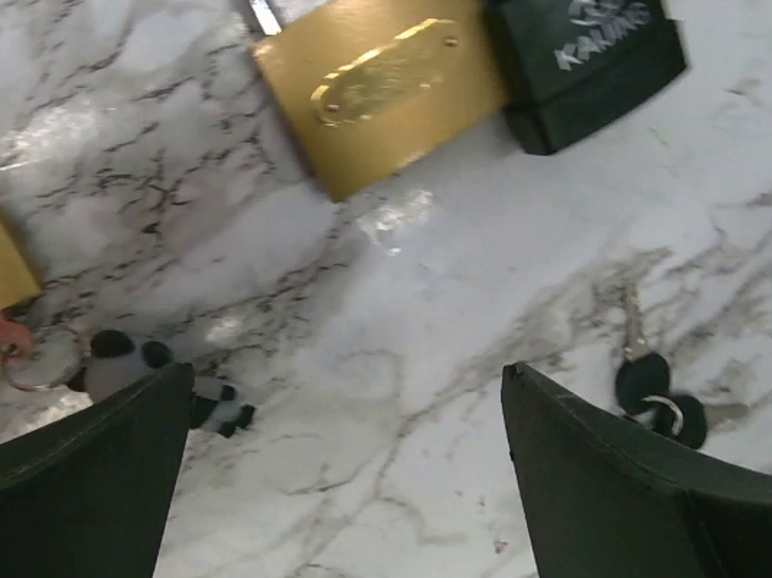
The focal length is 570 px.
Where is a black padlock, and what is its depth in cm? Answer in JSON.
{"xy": [586, 41], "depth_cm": 16.4}
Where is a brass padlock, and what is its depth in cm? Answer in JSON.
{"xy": [384, 74], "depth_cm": 16.0}
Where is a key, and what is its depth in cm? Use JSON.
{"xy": [644, 376], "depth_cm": 24.8}
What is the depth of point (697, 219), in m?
0.233
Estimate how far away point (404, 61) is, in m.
0.161
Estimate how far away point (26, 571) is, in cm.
7.7
